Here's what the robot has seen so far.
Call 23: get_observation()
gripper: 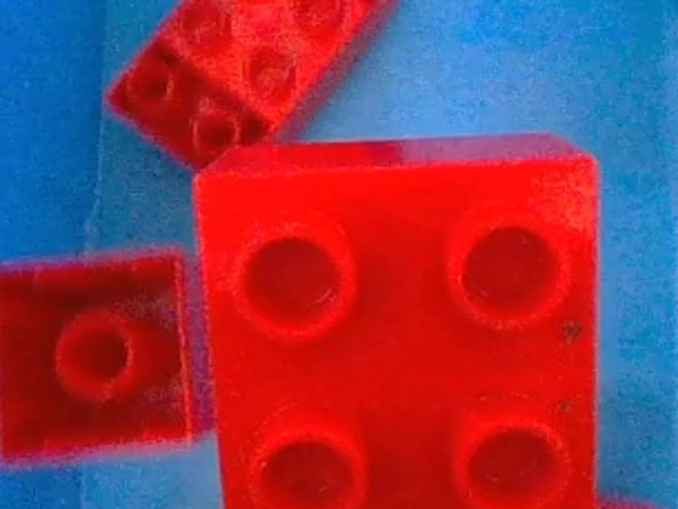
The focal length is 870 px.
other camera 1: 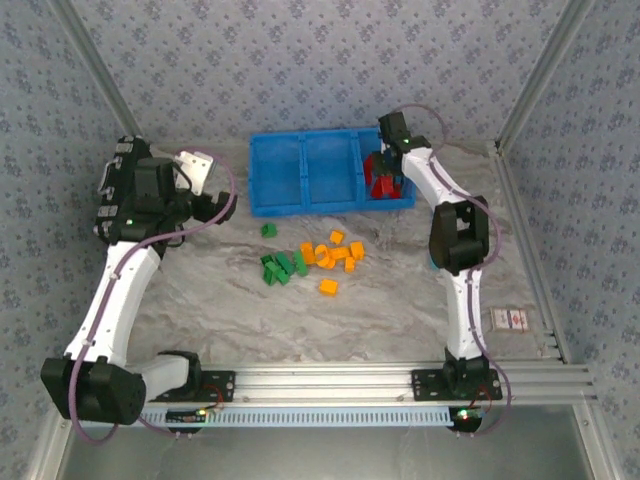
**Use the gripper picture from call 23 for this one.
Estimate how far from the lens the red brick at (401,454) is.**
69 millimeters.

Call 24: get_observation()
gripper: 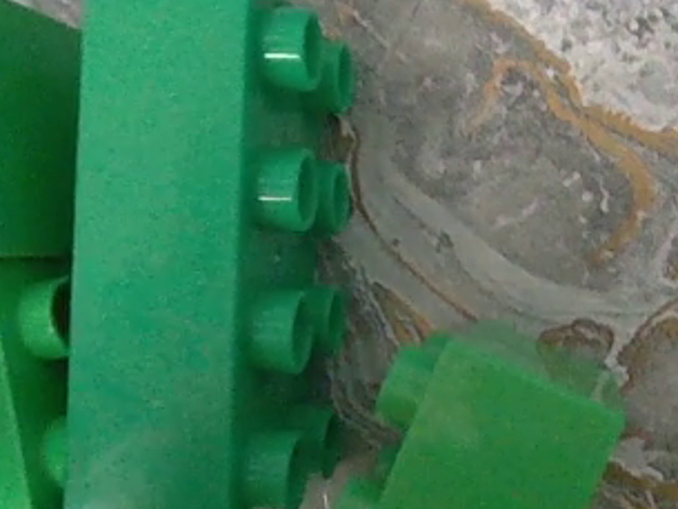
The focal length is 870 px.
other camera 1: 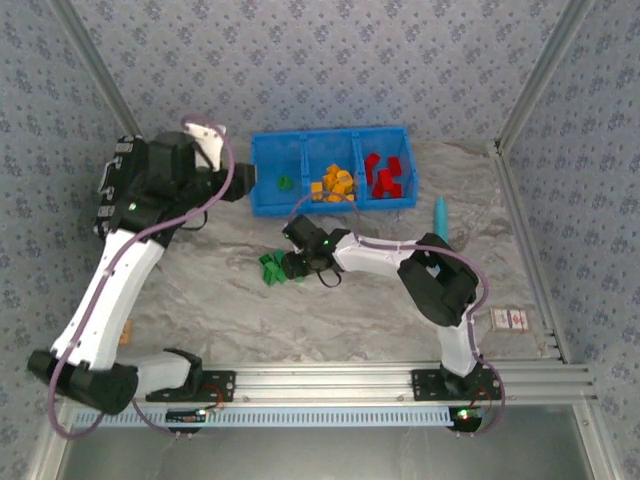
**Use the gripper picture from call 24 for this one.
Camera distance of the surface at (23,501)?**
95 millimeters.

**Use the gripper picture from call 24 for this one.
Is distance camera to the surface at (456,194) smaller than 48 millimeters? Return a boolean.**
False

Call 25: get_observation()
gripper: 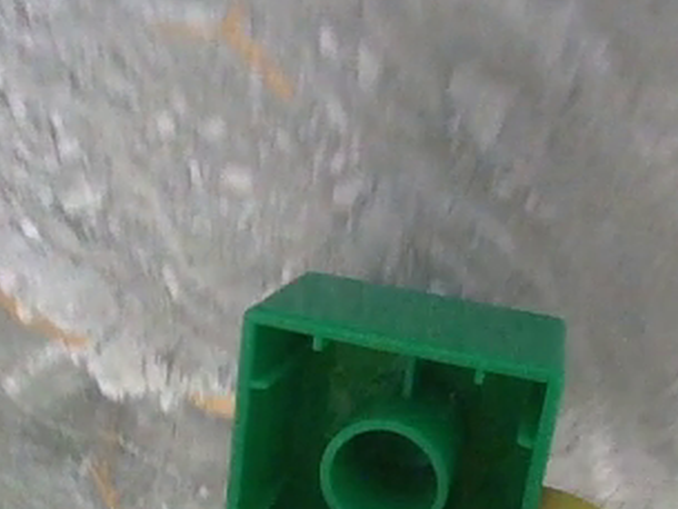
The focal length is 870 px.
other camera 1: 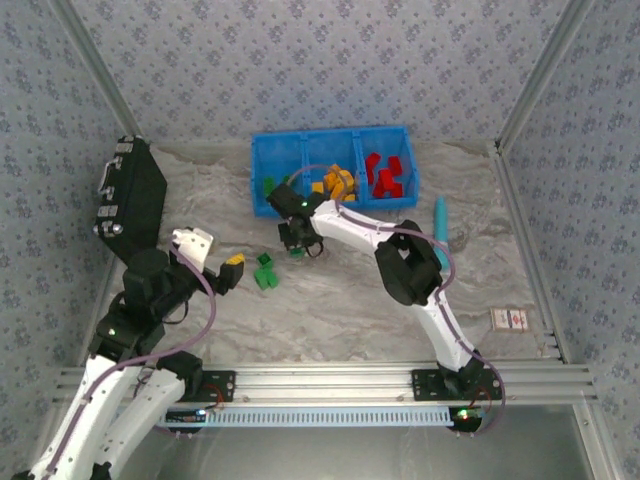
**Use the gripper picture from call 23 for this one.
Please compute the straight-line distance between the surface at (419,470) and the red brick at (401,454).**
2 millimeters.

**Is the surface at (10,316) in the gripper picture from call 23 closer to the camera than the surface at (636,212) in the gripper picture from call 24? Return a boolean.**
False

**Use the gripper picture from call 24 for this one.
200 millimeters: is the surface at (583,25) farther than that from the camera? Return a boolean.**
False

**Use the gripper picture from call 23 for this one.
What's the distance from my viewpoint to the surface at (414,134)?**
188 millimeters.

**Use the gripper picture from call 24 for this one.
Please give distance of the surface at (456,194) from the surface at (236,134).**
38 millimeters.

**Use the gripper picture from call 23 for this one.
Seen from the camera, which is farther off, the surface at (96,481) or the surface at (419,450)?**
The surface at (96,481).

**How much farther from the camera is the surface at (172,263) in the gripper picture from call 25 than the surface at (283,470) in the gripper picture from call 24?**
32 millimeters.

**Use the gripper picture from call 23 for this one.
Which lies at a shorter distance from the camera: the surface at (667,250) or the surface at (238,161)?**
The surface at (238,161).

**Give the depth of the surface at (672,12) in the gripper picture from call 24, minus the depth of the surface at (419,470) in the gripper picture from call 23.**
40 millimeters.

